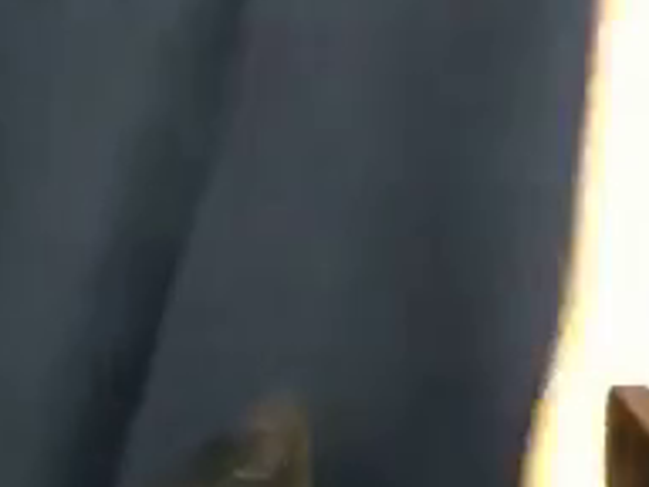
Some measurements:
the surface at [400, 444] → the surface at [265, 180] length ... 0.038 meters.
the surface at [103, 76] camera depth ... 0.139 meters.
the surface at [184, 322] z-depth ... 0.135 meters.
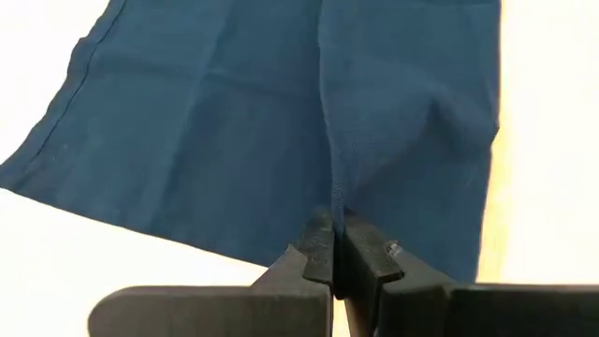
the surface at [560, 241] → the surface at [516, 315] length ... 0.211 meters.
the surface at [36, 245] camera depth ... 0.180 meters.
the surface at [27, 76] z-depth ... 0.213 meters.
